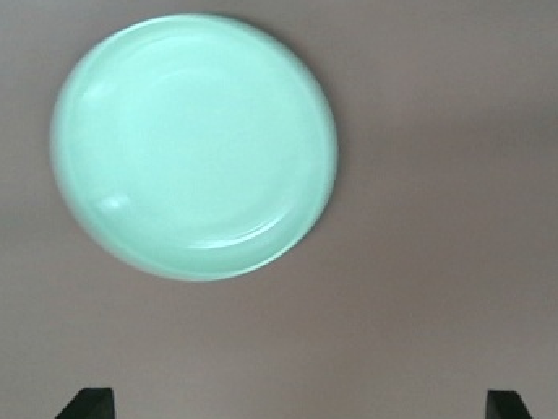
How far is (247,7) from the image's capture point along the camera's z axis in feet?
1.467

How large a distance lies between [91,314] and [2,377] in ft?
0.350

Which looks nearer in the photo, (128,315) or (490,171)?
(490,171)

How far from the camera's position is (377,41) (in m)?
0.448

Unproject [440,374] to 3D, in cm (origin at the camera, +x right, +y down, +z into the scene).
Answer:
(14.4, 14.6, 55.1)

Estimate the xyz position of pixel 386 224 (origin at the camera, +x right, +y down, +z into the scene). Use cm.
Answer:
(8.7, 1.2, 50.0)

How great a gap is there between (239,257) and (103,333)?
147 mm

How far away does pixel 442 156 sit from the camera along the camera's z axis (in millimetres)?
476

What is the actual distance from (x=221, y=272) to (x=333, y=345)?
12.2cm

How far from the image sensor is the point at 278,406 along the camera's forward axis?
1.885 ft

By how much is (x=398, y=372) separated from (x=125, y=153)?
29.7 centimetres

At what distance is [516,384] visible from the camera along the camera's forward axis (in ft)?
1.802

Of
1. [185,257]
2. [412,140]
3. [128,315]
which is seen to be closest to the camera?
[412,140]

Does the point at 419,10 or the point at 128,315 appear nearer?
the point at 419,10

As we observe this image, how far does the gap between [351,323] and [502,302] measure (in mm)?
129

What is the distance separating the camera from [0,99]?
0.486m

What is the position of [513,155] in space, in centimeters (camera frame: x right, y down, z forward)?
(18.2, -4.2, 47.2)

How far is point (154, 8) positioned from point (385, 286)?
28.1 cm

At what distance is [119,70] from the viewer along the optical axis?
464mm

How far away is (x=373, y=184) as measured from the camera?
48.9 cm

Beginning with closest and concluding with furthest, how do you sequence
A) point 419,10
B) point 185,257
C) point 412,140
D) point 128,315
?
point 419,10 < point 412,140 < point 185,257 < point 128,315

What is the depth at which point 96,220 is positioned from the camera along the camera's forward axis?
49.4 centimetres

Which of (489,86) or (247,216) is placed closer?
(489,86)
